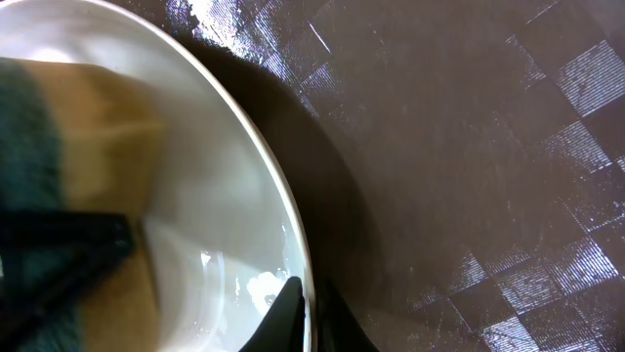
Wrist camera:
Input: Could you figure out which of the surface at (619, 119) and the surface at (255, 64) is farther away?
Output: The surface at (255, 64).
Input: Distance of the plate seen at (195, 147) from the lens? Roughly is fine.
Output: 11 cm.
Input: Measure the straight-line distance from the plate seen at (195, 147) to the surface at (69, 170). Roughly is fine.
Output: 4 cm.
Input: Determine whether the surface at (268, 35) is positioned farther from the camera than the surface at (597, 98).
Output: Yep.
